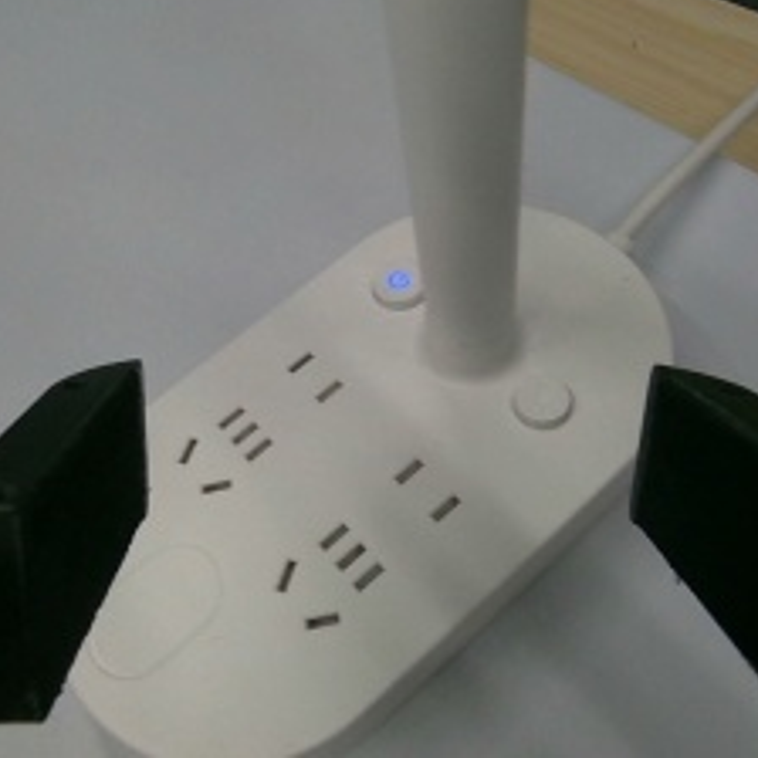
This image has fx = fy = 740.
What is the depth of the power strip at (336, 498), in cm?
18.7
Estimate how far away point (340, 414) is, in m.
0.192
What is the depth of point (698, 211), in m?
0.238
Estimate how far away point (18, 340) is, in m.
0.268
